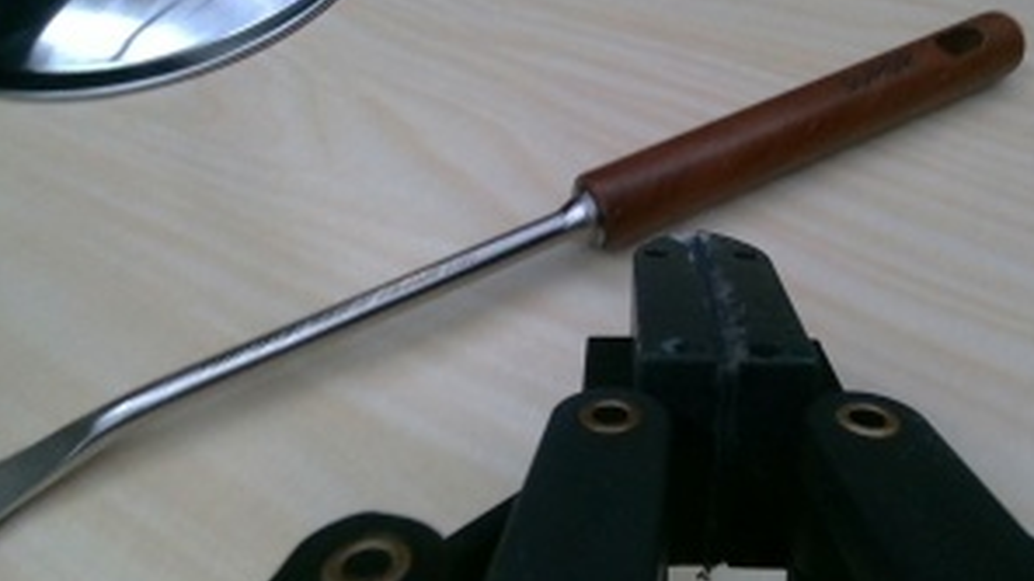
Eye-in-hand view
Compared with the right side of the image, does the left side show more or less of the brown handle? less
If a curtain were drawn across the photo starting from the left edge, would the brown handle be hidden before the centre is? no
